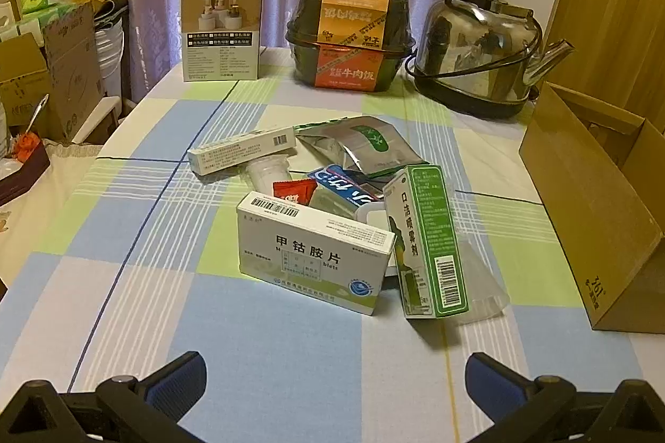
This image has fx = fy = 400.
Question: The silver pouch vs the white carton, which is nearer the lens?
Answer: The silver pouch.

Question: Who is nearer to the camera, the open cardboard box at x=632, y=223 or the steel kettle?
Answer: The open cardboard box.

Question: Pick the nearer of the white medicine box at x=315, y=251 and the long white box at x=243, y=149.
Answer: The white medicine box.

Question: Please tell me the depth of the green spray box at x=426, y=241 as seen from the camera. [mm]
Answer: Around 283 millimeters.

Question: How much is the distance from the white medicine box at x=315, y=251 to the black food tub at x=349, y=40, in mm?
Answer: Around 418 millimeters.

